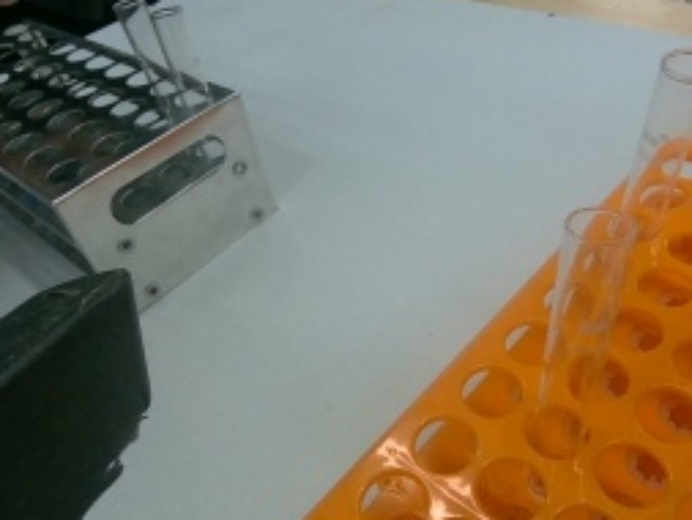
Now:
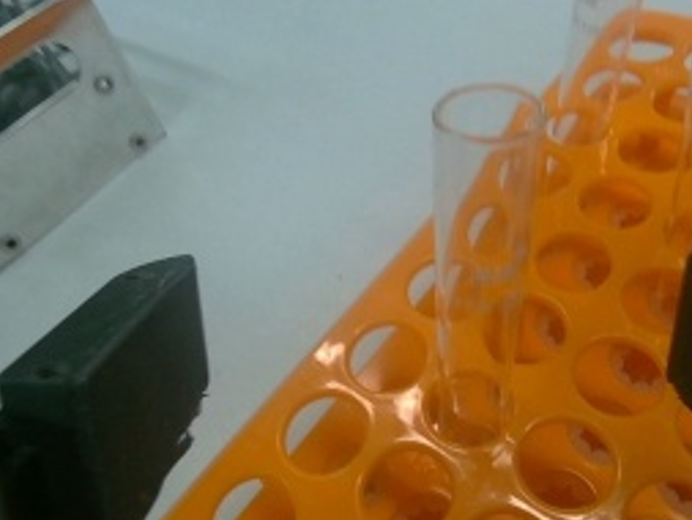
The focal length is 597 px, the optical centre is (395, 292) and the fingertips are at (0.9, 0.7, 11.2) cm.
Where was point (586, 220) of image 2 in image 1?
[643, 298]
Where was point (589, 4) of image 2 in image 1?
[651, 143]
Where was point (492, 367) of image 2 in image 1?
[574, 403]
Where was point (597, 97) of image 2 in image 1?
[652, 205]
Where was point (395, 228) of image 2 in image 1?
[479, 298]
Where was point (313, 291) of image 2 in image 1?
[407, 344]
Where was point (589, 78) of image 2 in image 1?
[645, 190]
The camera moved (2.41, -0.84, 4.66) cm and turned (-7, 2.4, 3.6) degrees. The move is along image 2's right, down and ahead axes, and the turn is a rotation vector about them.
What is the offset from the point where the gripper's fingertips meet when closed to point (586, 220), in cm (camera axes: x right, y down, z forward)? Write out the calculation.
Match in image 1: (643, 298)
Lens distortion: small
Corrected for the turn = (643, 298) rotated by (7, -2.4, -3.6) degrees = (614, 211)
Shift in x = 614 − 586 = 28 px
Pixels from centre = 614 − 395 = 219 px
Depth = (focal length × move right − pixels from centre × move ahead) / shift = (597 × 2.41 − 219 × 4.66) / 28 = (1438.77 − 1020.54) / 28 = 418.23 / 28 = 14.9 cm
Right of the camera = (x − centre x) × depth / focal length = (586 − 395) × 14.9 / 597 = 4.8 cm
Down from the camera = (y − centre y) × depth / focal length = (220 − 292) × 14.9 / 597 = -1.8 cm
Offset = (right, down, depth) − fingertips = (4.8, -1.8, 14.9) − (0.9, 0.7, 11.2) = (3.9, -2.5, 3.7) cm
If I closed now, would that point be between the fingertips? no
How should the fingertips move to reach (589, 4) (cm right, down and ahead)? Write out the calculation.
Match in image 1: (651, 143)
Lens distortion: small
Corrected for the turn = (651, 143) rotated by (7, -2.4, -3.6) degrees = (619, 50)
Shift in y = 50 − 4 = 46 px
Pixels from centre = 50 − 292 = -242 px
Depth = (focal length × move down − pixels from centre × move ahead) / shift = (597 × (-0.84) − (-242) × 4.66) / 46 = (-501.48 − (-1127.72)) / 46 = 626.24 / 46 = 13.6 cm
Right of the camera = (x − centre x) × depth / focal length = (589 − 395) × 13.6 / 597 = 4.4 cm
Down from the camera = (y − centre y) × depth / focal length = (4 − 292) × 13.6 / 597 = -6.6 cm
Offset = (right, down, depth) − fingertips = (4.4, -6.6, 13.6) − (0.9, 0.7, 11.2) = (3.5, -7.3, 2.4) cm
If I closed now, would that point be between the fingertips? no
